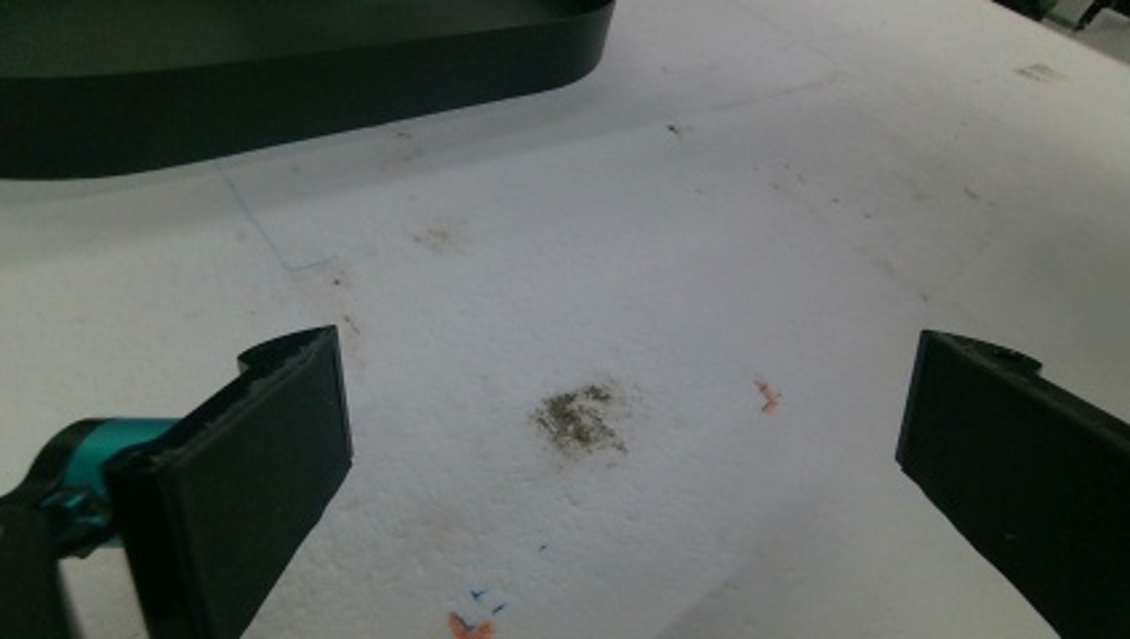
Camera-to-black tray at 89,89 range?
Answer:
15 cm
